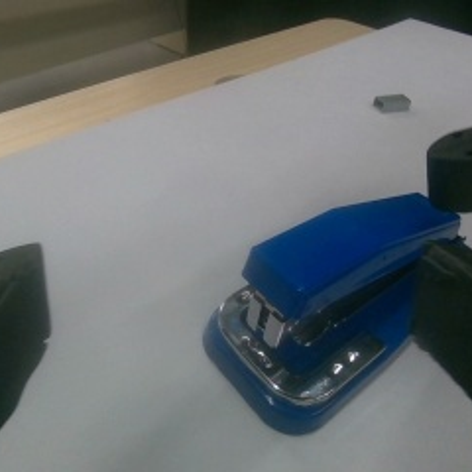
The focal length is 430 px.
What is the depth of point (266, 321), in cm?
14.4
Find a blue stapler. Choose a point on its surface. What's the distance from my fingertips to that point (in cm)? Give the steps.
Where the fingertips would meet: pixel (226, 260), depth ≈ 11.2 cm
Blue stapler: pixel (307, 331), depth ≈ 14.9 cm
Ahead = object depth - fingertip depth = 14.9 - 11.2 = 3.7 cm
Right of the fingertips ≈ 3.2 cm
Down from the fingertips ≈ 2.7 cm
Distance = sqrt(ahead^2 + right^2 + down^2) = sqrt(3.7^2 + 3.2^2 + 2.7^2) = 5.6 cm
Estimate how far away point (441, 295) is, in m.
0.082
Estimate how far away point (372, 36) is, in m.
0.442
